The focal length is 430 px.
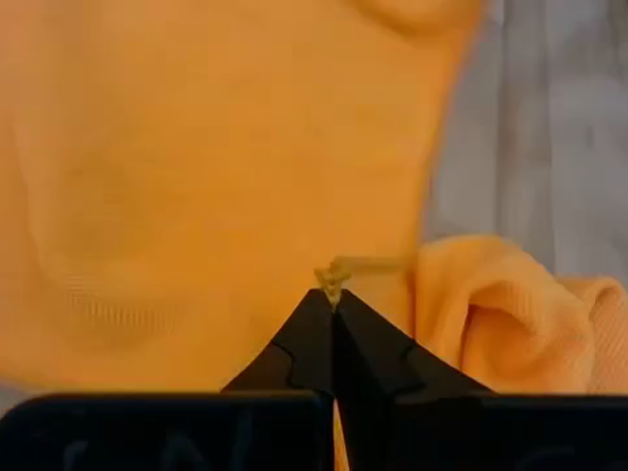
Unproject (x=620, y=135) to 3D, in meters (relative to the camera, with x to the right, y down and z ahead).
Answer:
(0.255, -0.083, 0.362)

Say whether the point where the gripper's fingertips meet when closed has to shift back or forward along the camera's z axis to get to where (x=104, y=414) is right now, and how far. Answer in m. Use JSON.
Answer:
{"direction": "back", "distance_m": 0.077}

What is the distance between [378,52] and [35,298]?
223 millimetres

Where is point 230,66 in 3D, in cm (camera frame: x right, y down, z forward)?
(-4.1, -8.4, 20.8)

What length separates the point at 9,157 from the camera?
0.152 meters

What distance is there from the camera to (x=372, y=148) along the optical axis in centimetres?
23.2

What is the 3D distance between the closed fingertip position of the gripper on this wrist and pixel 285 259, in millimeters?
82

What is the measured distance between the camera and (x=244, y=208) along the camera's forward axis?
188 mm

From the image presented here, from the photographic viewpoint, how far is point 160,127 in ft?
0.597

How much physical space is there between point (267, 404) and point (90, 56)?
0.193 metres

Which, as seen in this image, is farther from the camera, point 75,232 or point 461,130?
point 461,130

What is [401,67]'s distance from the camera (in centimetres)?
26.3

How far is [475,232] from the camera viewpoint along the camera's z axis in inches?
9.81

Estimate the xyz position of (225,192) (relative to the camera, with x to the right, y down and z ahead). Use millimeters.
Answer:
(-39, -19, 186)

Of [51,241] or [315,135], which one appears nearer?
[51,241]

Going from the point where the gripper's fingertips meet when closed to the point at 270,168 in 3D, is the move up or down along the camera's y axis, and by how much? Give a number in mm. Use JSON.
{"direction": "up", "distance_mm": 52}

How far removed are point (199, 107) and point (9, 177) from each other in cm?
8.2

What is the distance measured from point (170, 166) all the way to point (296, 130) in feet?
0.221

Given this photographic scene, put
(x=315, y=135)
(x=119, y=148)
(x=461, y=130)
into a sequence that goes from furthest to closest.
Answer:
(x=461, y=130) > (x=315, y=135) > (x=119, y=148)

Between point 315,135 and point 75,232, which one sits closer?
point 75,232

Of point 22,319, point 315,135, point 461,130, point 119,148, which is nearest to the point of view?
point 22,319

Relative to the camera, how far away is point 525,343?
0.176m

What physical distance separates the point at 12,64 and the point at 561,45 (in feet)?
1.311

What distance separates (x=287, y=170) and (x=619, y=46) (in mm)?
397

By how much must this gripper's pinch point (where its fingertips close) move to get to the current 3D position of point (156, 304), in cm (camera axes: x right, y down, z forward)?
(-6.6, 0.6, 4.9)

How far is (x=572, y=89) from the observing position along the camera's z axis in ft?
1.153

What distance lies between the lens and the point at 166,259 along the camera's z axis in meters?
0.167
